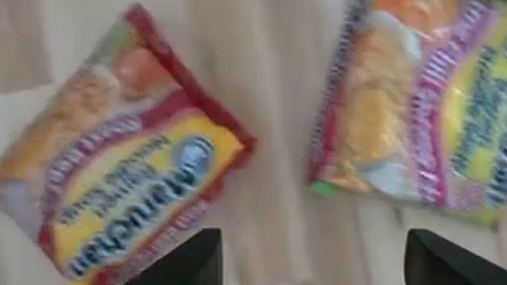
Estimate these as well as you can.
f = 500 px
<question>In pixel coordinates, is x of the green-trimmed packet at (415, 140) minus x of the orange-trimmed Maruchan packet at (104, 181) negative or positive?</question>
<answer>positive</answer>
<question>If the green-trimmed packet at (415, 140) were packed so it is in the same image column as the orange-trimmed Maruchan packet at (104, 181), would that mean pushing it right?</question>
<answer>no</answer>
